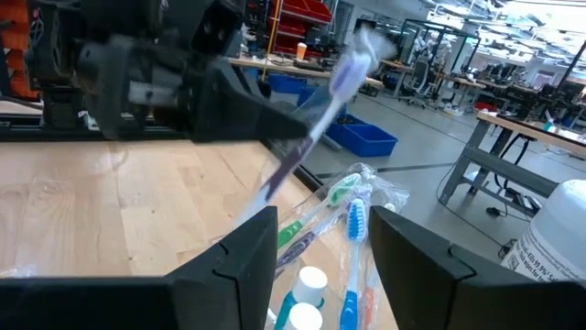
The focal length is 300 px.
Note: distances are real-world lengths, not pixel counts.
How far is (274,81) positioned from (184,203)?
3343 millimetres

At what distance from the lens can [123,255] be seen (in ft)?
1.038

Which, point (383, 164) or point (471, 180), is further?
point (383, 164)

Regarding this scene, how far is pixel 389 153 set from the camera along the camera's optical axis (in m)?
3.247

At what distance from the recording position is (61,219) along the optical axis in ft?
1.114

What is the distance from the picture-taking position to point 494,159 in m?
2.200

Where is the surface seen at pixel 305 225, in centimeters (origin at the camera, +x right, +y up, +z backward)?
(0.9, -5.1, -25.3)

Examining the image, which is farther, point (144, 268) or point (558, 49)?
point (558, 49)

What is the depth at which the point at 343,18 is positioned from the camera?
501.5cm

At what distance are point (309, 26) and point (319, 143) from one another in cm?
240.2

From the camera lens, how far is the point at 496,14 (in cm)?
468.2

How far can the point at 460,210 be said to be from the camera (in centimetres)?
248.7

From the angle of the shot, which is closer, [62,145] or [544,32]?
[62,145]

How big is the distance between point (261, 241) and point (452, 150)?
4.500 meters

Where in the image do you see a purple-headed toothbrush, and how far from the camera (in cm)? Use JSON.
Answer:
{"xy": [334, 87], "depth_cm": 18.9}

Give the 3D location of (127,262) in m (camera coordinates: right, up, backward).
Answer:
(-0.176, -0.102, -0.309)

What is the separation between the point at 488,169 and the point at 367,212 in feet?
8.136

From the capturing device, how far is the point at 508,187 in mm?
2580
